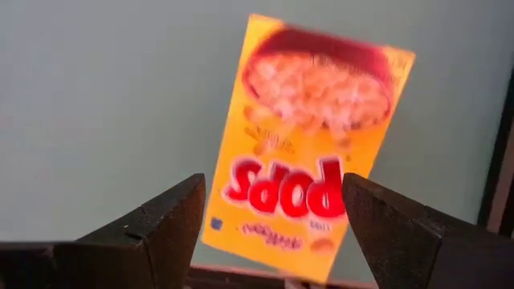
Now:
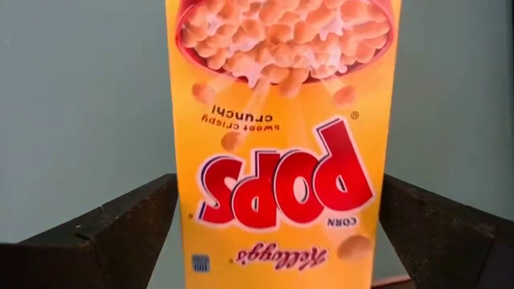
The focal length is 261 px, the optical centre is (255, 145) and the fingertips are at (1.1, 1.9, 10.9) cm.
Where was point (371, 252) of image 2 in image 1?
[334, 254]
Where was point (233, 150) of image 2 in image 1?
[259, 156]
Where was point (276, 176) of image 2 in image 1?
[283, 183]
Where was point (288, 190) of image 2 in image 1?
[288, 194]
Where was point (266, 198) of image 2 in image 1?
[272, 195]
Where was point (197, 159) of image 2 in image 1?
[234, 155]
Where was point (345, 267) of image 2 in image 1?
[313, 257]
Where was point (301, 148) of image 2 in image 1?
[305, 169]
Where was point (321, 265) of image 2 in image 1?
[297, 249]
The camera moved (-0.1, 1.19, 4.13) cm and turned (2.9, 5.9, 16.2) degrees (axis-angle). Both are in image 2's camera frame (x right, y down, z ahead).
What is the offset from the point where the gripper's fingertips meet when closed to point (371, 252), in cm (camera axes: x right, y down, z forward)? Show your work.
Match in image 1: (334, 254)
Lens distortion: small
Corrected for the turn = (334, 254) rotated by (-2.9, -5.9, -16.2) degrees = (336, 243)
Parallax in x = 336 - 371 = -35 px
Pixels from centre = 336 - 255 = 81 px
Depth = (focal length * move right - pixels from centre * move ahead) / parallax = (261 * (-0.1) - 81 * 4.13) / (-35) = (-26.1 - 334.53) / (-35) = -360.63 / (-35) = 10.3 cm
Right of the camera = (x - centre x) * depth / focal length = (371 - 255) * 10.3 / 261 = 4.6 cm
Down from the camera = (y - centre y) * depth / focal length = (252 - 145) * 10.3 / 261 = 4.2 cm
Offset = (right, down, depth) - fingertips = (4.6, 4.2, 10.3) - (1.1, 1.9, 10.9) = (3.5, 2.3, -0.6) cm
Would closing now pinch that exact spot? no
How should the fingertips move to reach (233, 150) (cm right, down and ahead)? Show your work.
Match in image 1: (259, 156)
Lens distortion: small
Corrected for the turn = (259, 156) rotated by (-2.9, -5.9, -16.2) degrees = (237, 171)
Parallax in y = 171 - 150 = 21 px
Pixels from centre = 171 - 145 = 26 px
Depth = (focal length * move down - pixels from centre * move ahead) / parallax = (261 * 1.19 - 26 * 4.13) / 21 = (310.59 - 107.38) / 21 = 203.21 / 21 = 9.7 cm
Right of the camera = (x - centre x) * depth / focal length = (233 - 255) * 9.7 / 261 = -0.8 cm
Down from the camera = (y - centre y) * depth / focal length = (150 - 145) * 9.7 / 261 = 0.2 cm
Offset = (right, down, depth) - fingertips = (-0.8, 0.2, 9.7) - (1.1, 1.9, 10.9) = (-1.9, -1.7, -1.2) cm
Would closing now pinch that exact spot? no
